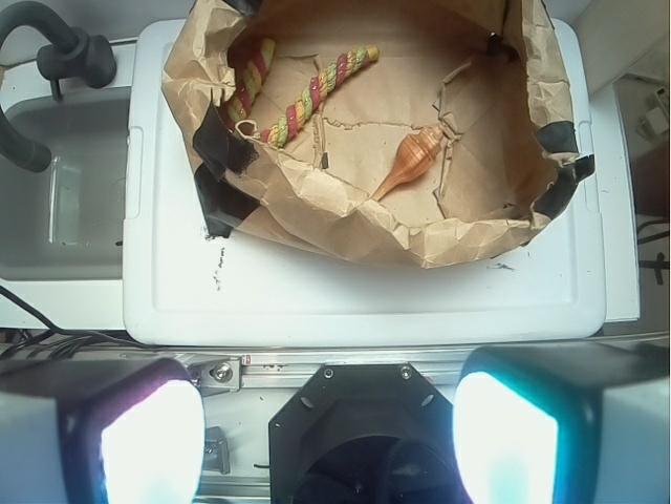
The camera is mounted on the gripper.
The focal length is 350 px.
Input: Camera-wise, pixel <120, 324> or pixel <208, 116>, which is closer?
Output: pixel <208, 116>
Input: What's the 3D distance pixel <370, 67> to the shell at pixel <411, 158> in cm?
Output: 9.7
Input: Report the depth value at the shell at pixel <411, 158>. Answer in cm.
Output: 27.8
Input: How far is pixel <92, 59> from me, looking through this camera in cm?
Output: 28.1
